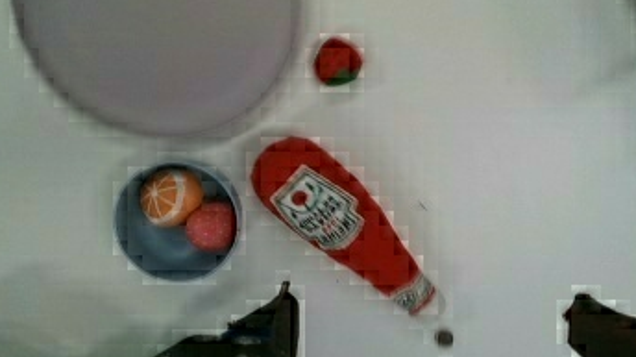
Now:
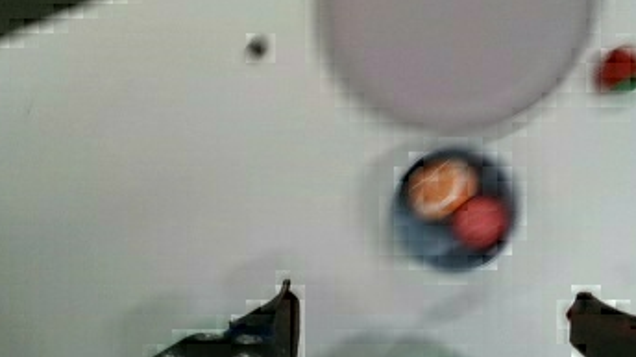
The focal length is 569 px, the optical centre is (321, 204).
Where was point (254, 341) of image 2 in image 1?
on the gripper
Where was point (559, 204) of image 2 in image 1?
out of view
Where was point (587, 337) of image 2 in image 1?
on the gripper
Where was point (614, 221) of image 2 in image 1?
out of view
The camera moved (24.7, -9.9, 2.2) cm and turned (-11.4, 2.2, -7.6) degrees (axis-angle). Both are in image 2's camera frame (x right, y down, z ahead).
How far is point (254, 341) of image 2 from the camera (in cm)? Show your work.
Match in image 1: it moves with the camera, so can't triangulate
Depth by eye ≈ 12.3 cm
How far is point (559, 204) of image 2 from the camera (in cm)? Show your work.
Match in image 1: out of view, so can't triangulate
Depth by eye ≈ 50.2 cm
